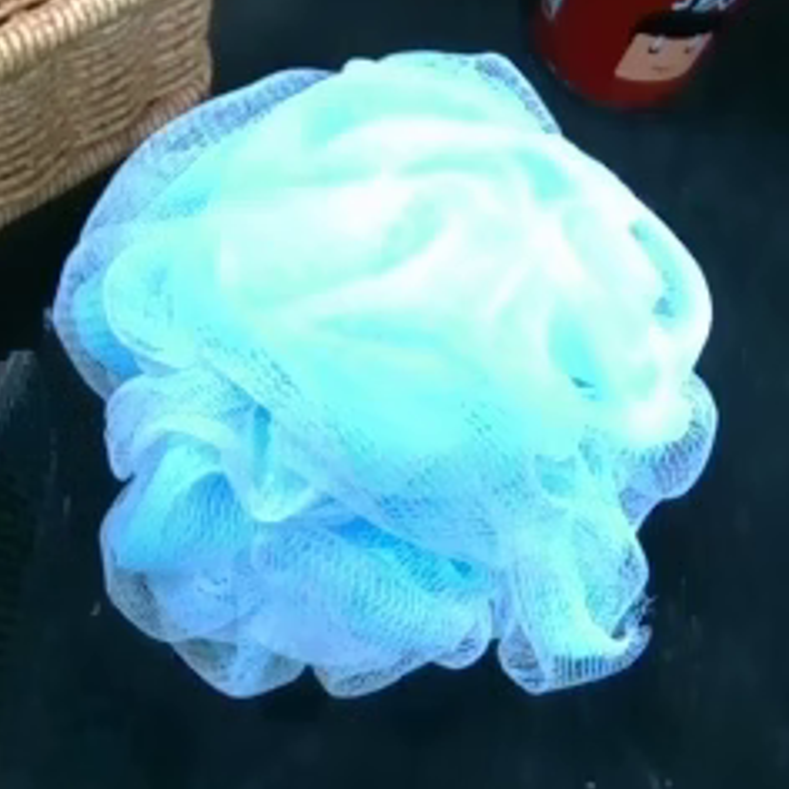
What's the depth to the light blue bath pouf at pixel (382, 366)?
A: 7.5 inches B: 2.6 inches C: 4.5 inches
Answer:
A: 7.5 inches
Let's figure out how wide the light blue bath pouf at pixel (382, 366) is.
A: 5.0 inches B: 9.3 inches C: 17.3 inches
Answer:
A: 5.0 inches
